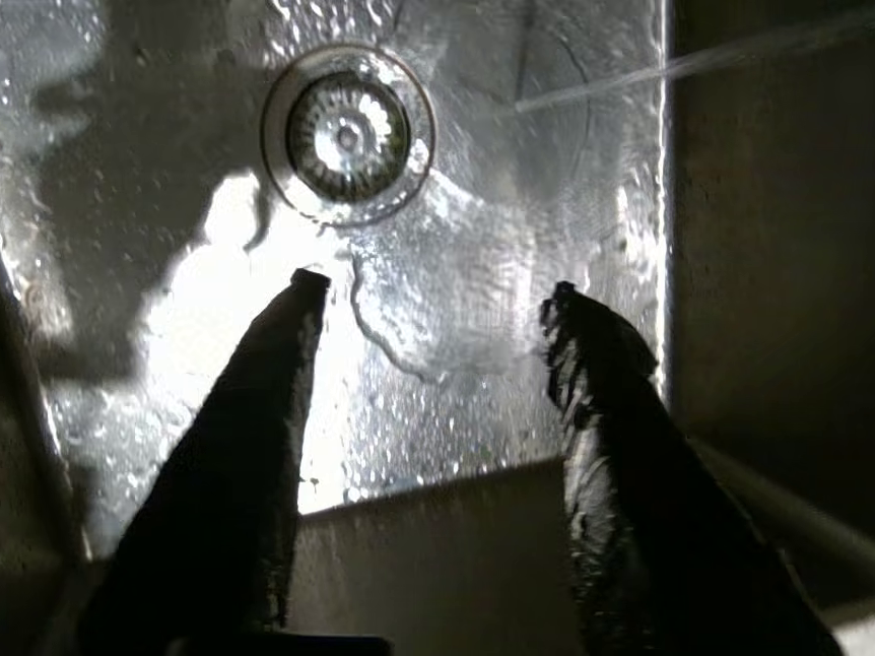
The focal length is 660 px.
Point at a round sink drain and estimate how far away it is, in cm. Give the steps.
Pixel: (346, 114)
Endpoints: (347, 47), (347, 224)
Span in pixels = 224 - 47 = 177 px
True span: about 11.7 cm
Depth = focal length * true span / span in pixels = 660 * 11.7 / 177 = 43.6 cm
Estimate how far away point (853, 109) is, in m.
0.357
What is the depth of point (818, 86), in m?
0.372
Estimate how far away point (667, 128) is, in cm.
48.4
